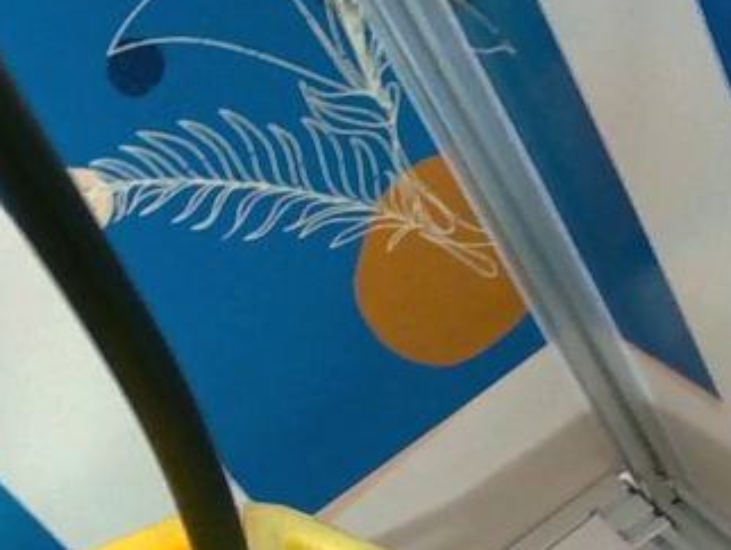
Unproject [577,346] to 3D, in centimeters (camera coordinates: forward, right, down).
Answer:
(70.0, 15.5, 5.3)

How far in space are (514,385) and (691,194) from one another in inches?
11.51

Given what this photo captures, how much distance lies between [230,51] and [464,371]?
30.3cm

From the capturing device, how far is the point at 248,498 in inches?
26.12

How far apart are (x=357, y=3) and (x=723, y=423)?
0.36 metres

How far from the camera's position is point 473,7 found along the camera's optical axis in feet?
1.70

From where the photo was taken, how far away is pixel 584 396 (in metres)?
0.74

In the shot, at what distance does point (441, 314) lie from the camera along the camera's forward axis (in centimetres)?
66.7

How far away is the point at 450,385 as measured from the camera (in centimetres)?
69.4

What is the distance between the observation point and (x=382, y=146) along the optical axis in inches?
23.70

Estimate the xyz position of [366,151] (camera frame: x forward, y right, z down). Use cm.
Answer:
(59.9, 0.0, -8.3)

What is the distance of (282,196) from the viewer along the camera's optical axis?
1.929 feet

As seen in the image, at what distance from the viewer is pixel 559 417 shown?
744 mm

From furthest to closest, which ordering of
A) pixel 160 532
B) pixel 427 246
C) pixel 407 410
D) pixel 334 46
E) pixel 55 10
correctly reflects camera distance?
pixel 407 410, pixel 427 246, pixel 334 46, pixel 55 10, pixel 160 532

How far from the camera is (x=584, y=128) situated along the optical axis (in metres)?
0.50

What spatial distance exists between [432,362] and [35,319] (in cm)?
29.1

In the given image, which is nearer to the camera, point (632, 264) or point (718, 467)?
point (632, 264)

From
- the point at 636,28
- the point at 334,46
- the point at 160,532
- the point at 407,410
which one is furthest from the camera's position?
the point at 407,410

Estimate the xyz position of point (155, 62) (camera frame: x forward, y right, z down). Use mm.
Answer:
(525, -127, -129)

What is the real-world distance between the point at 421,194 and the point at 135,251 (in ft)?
0.66

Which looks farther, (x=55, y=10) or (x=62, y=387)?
(x=62, y=387)
